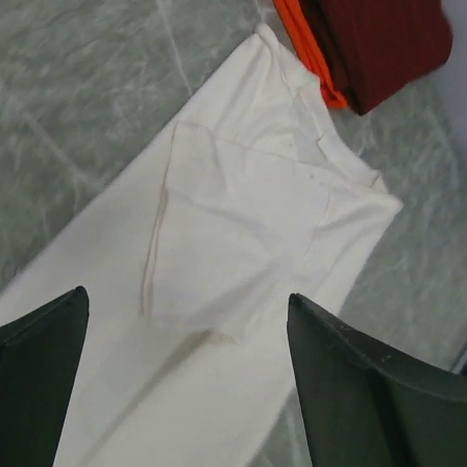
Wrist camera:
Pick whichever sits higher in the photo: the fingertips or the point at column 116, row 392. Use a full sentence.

In the photo, the fingertips appear higher than the point at column 116, row 392.

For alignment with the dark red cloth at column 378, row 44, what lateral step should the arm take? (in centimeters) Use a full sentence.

The lateral shift required before the jaws line up with the dark red cloth at column 378, row 44 is 19.6 centimeters right.

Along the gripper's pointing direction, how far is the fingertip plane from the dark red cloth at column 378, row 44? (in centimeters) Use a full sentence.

The approach depth from the fingertips to the dark red cloth at column 378, row 44 is about 38.4 centimeters.

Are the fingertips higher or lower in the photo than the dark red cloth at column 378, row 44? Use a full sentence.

In the photo, the fingertips appear lower than the dark red cloth at column 378, row 44.

